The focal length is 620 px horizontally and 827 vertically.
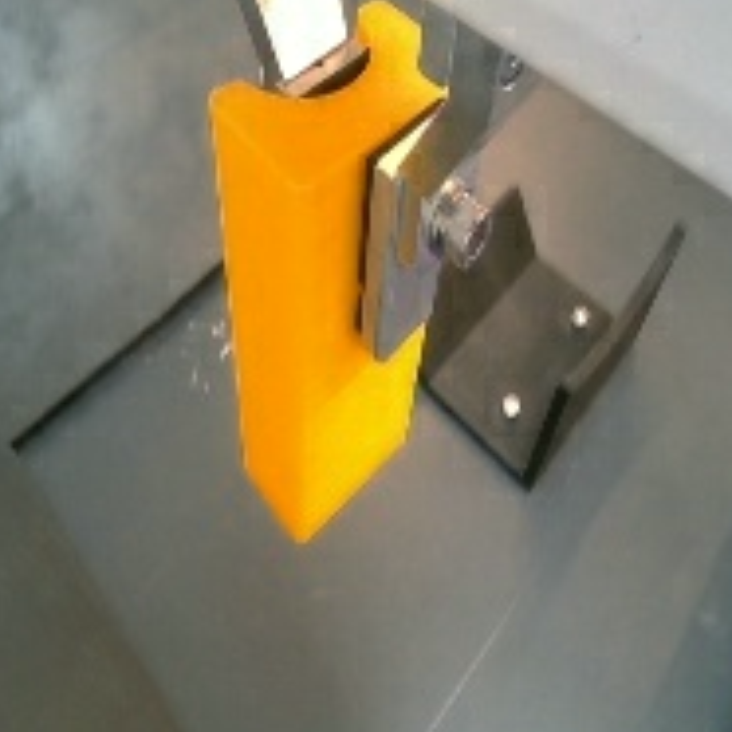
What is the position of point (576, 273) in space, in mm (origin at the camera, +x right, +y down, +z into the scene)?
(146, -48, 445)

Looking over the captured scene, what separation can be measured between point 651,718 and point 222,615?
0.712ft

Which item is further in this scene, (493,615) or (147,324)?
(147,324)

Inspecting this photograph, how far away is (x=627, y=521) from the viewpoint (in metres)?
0.356

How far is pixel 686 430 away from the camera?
0.387 m

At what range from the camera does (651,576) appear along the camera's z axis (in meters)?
0.340

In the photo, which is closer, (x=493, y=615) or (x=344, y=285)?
(x=344, y=285)

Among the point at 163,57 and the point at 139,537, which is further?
the point at 163,57

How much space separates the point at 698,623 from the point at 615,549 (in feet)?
0.155

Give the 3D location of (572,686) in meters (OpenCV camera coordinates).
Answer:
(0.103, 0.121, 0.310)

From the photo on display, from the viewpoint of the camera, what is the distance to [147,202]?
391 millimetres

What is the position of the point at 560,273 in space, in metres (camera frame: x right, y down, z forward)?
(0.133, -0.047, 0.439)

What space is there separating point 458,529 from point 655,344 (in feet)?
0.568

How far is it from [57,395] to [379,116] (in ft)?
1.003

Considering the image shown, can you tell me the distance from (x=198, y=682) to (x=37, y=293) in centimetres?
19.8

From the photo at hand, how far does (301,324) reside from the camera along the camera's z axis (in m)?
0.136

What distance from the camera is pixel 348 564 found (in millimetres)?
332

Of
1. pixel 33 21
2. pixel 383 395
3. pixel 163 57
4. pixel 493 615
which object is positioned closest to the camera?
pixel 383 395

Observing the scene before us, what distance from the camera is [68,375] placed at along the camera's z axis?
0.364 meters

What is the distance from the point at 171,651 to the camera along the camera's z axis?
0.303m

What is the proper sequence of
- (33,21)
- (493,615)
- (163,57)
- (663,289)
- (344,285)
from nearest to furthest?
(344,285), (493,615), (33,21), (163,57), (663,289)

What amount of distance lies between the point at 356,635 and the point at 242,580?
6.5 cm

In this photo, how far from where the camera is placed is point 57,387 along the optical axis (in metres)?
0.360
